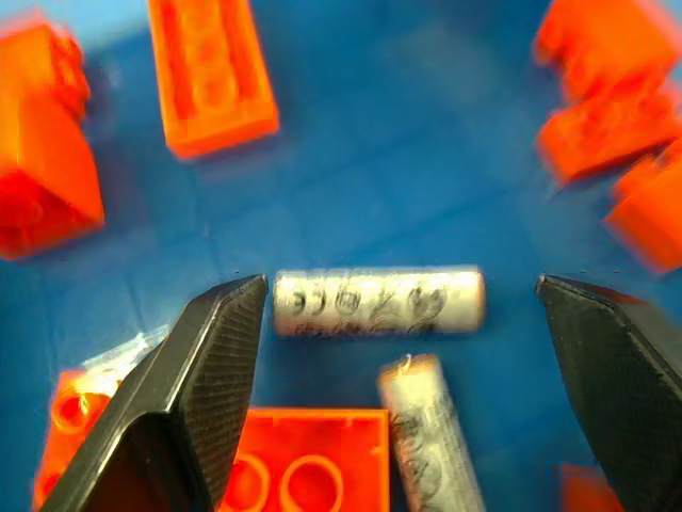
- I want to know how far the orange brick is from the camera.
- The orange brick lies at roughly 90 mm from the camera.
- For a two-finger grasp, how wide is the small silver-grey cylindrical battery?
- The width across the small silver-grey cylindrical battery works out to 16 mm.
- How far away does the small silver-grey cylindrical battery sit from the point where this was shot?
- Measured from the camera, the small silver-grey cylindrical battery is 103 mm away.
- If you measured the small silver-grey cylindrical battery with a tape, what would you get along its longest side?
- At full length, the small silver-grey cylindrical battery measures close to 52 mm.
